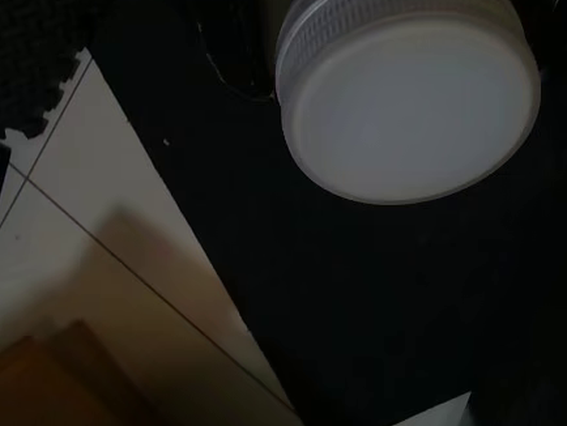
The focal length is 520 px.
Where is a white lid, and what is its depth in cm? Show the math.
Location: (408, 88)
Endpoints: (283, 114), (522, 34)
Apparent span = √((522 - 283)² + (114 - 34)²) = 252 px
Actual span ≈ 3.1 cm
Depth = focal length × actual span / apparent span = 520 × 3.1 / 252 = 6.4 cm
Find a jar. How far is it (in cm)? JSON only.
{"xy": [403, 63], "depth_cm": 6.1}
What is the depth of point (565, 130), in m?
0.56
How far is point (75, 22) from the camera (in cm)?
67.9
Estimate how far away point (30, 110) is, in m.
0.72
